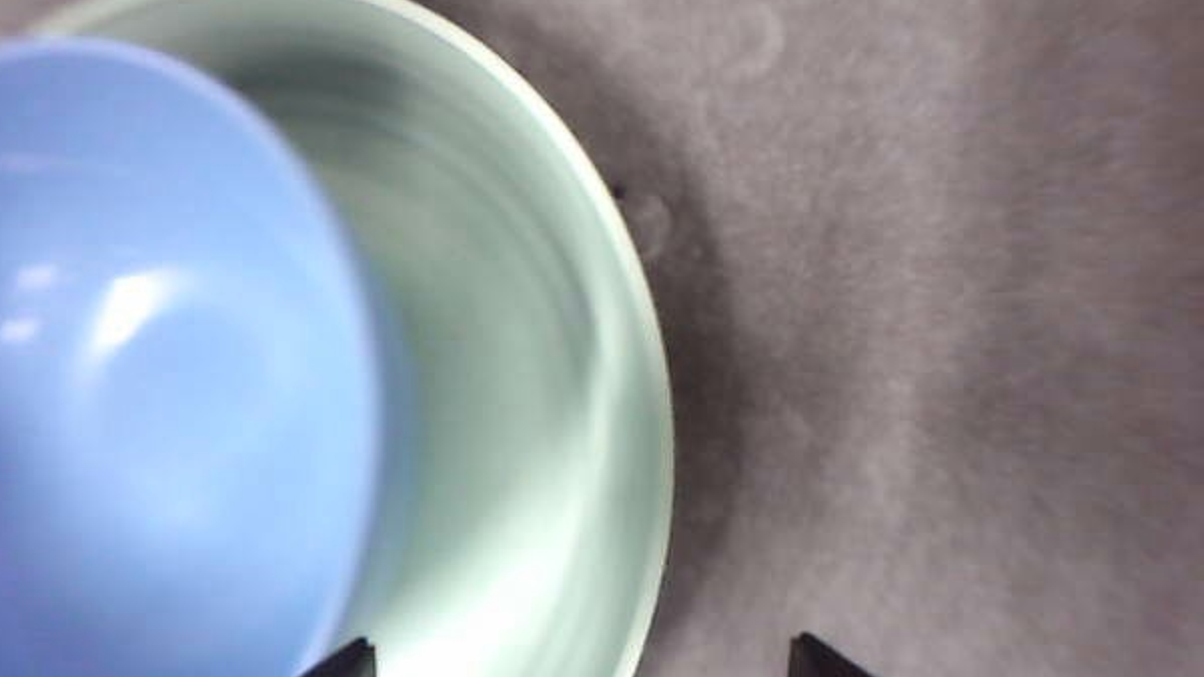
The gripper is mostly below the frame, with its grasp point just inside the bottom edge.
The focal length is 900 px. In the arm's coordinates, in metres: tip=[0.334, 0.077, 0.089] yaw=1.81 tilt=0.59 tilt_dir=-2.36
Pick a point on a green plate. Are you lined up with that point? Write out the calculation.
Green plate: at (519, 563)
Spot straight below the gripper: (648, 645)
Error right in the picture ≈ -0.032 m
Error up in the picture ≈ 0.014 m
Picture right, in the arm's axes = (cos(yaw), sin(yaw)) = (cos(1.81), sin(1.81)) = (-0.237, 0.972)
Picture up, in the arm's axes = (-sin(yaw), cos(yaw)) = (-0.972, -0.237)
Move = error right · picture right + error up · picture up = -0.032 · (-0.237, 0.972) + 0.014 · (-0.972, -0.237) = (-0.006, -0.034) m
Goal = tip + move = (0.334, 0.077) + (-0.006, -0.034) = (0.328, 0.043) m
Distance to move = √((-0.006)² + (-0.034)²) = 0.035 m
Lined up (within 0.02 m)? 0.035 ≥ 0.02, so no
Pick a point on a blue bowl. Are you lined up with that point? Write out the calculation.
Blue bowl: at (159, 393)
Spot straight below the gripper: (648, 645)
Error right in the picture ≈ -0.120 m
Error up in the picture ≈ 0.052 m
Picture right, in the arm's axes = (cos(yaw), sin(yaw)) = (cos(1.81), sin(1.81)) = (-0.237, 0.972)
Picture up, in the arm's axes = (-sin(yaw), cos(yaw)) = (-0.972, -0.237)
Move = error right · picture right + error up · picture up = -0.120 · (-0.237, 0.972) + 0.052 · (-0.972, -0.237) = (-0.022, -0.129) m
Goal = tip + move = (0.334, 0.077) + (-0.022, -0.129) = (0.312, -0.052) m
Distance to move = √((-0.022)² + (-0.129)²) = 0.131 m
Lined up (within 0.02 m)? 0.131 ≥ 0.02, so no
